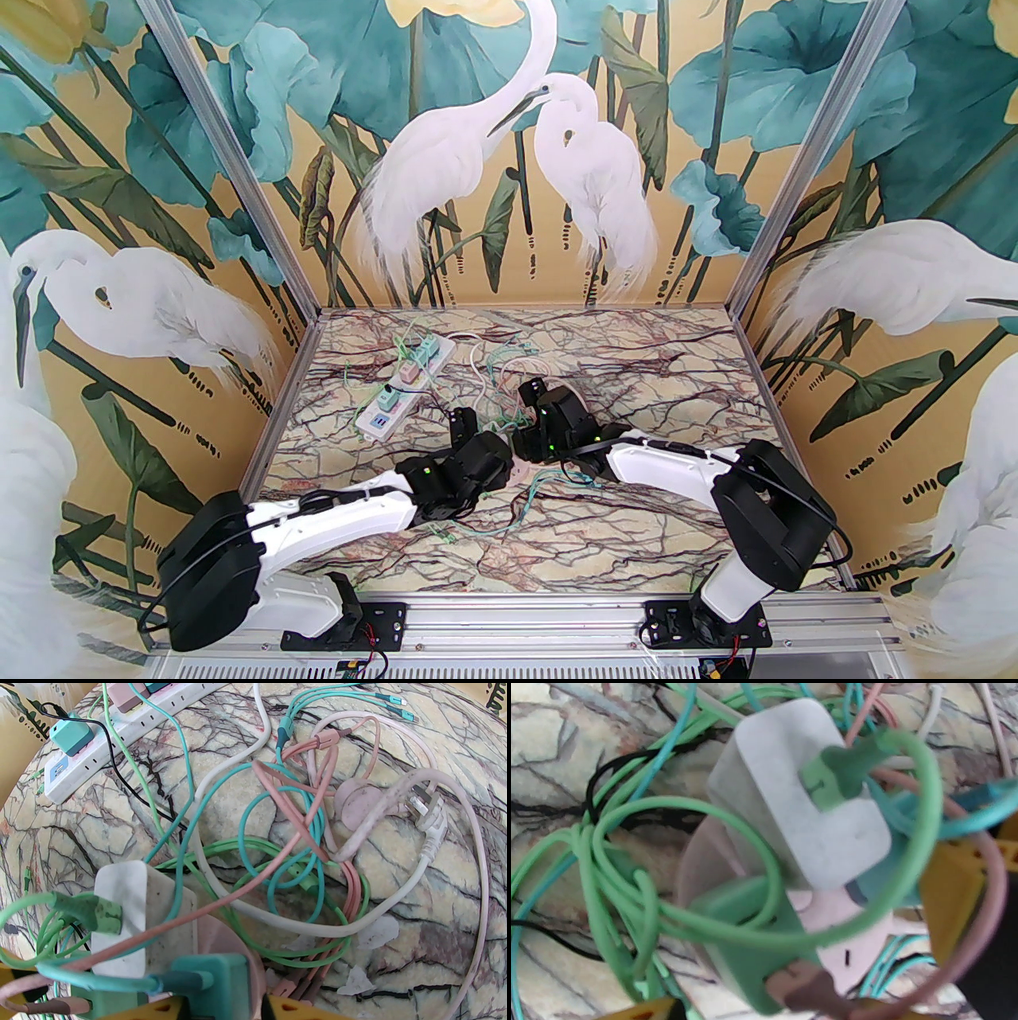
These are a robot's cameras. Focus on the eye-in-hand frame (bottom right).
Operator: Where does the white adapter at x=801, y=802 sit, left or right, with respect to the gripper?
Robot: Right
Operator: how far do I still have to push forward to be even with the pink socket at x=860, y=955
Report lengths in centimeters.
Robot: 5.4 cm
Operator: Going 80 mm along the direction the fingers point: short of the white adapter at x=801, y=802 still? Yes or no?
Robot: No
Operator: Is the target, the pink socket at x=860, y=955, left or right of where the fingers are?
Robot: Right
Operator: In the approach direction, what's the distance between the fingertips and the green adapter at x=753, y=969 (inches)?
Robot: 0.4 in
